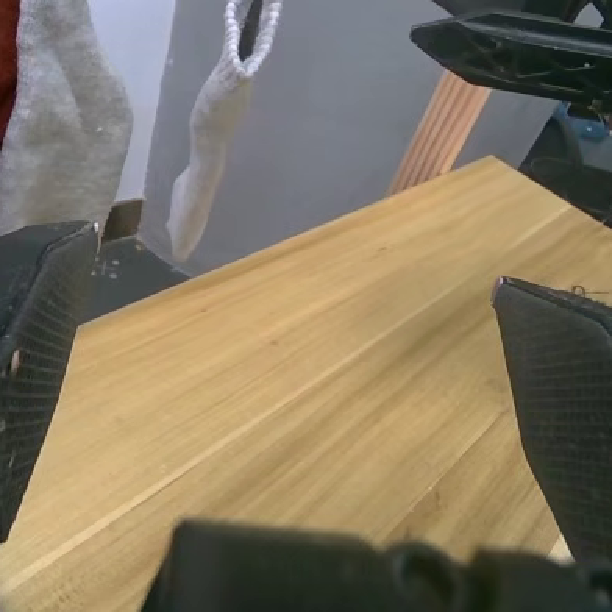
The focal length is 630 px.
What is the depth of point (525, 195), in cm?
59.4
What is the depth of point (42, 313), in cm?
7.6
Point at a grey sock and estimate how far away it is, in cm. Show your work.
Position in the image: (222, 103)
Edge pixels: (200, 93), (246, 107)
Apparent size = √((246 - 200)² + (107 - 93)²) = 48 px
Physical size ≈ 2.3 cm
Distance = focal length · physical size / apparent size = 630 · 2.3 / 48 = 30.2 cm
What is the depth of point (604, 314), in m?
0.081
